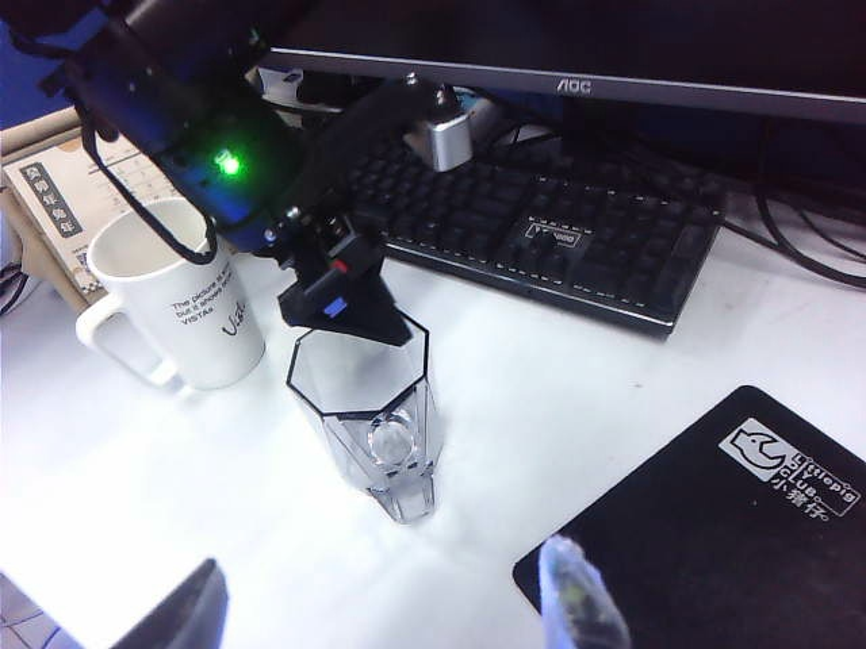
Operator: State whether the cup located at (187, 310) appears left or right of the gripper.
Robot: Left
Operator: Would a 30 inches advance of the TCP along its approach vector fall short of the cup located at (187, 310)?
Robot: No
Operator: What distance separates the handle located at (110, 304) from the camera, in inches?
Robot: 15.6 inches
Operator: Is the handle located at (110, 304) positioned to the left or right of the gripper in this frame?
Robot: Left
